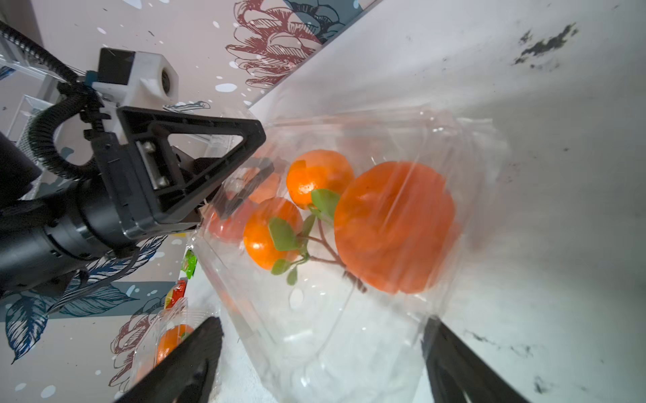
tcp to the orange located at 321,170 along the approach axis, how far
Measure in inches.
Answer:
4.5 inches
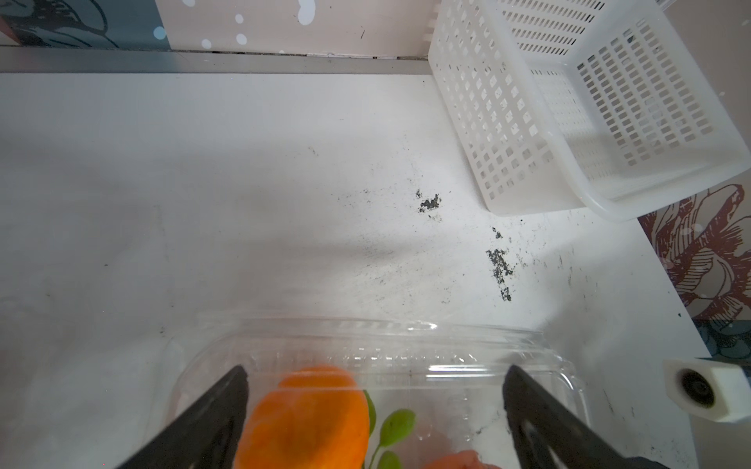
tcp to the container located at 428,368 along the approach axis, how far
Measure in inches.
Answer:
2.8 inches
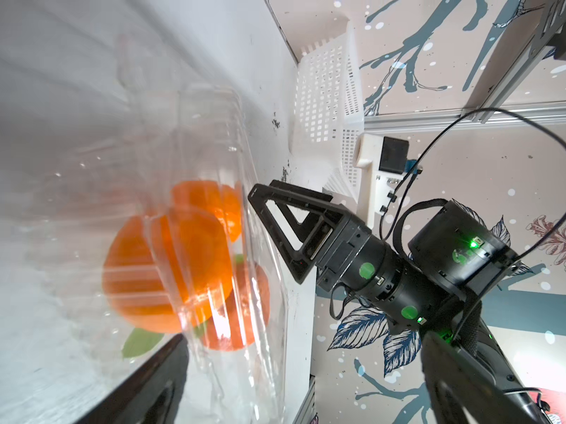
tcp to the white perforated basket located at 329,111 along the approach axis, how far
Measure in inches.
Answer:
14.6 inches
